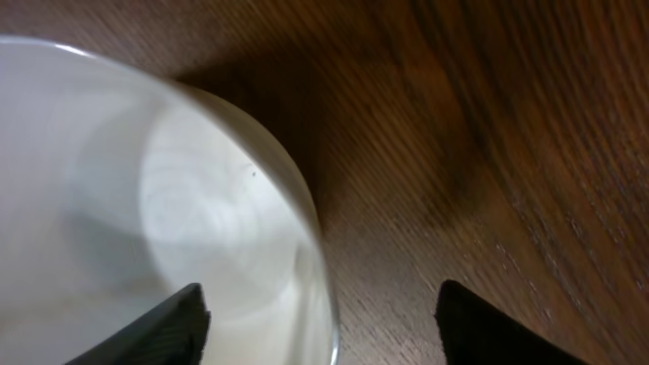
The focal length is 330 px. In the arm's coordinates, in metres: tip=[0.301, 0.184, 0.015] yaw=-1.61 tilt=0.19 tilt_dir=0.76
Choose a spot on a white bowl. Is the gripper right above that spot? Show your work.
White bowl: pixel (156, 202)
Spot straight below the gripper: (333, 254)
Offset right in the image: about -0.065 m
Offset up in the image: about 0.017 m
Image right, in the arm's axes = (cos(yaw), sin(yaw)) = (cos(-1.61), sin(-1.61)) = (-0.039, -0.999)
Image up, in the arm's axes = (-sin(yaw), cos(yaw)) = (0.999, -0.039)
Move = offset right * image right + offset up * image up = -0.065 * (-0.039, -0.999) + 0.017 * (0.999, -0.039) = (0.020, 0.064) m
Target = tip + move = (0.301, 0.184) + (0.020, 0.064) = (0.321, 0.248) m
Length of the move = sqrt(0.020^2 + 0.064^2) = 0.067 m
Lined up (within 0.02 m)? 0.067 >= 0.02, so no
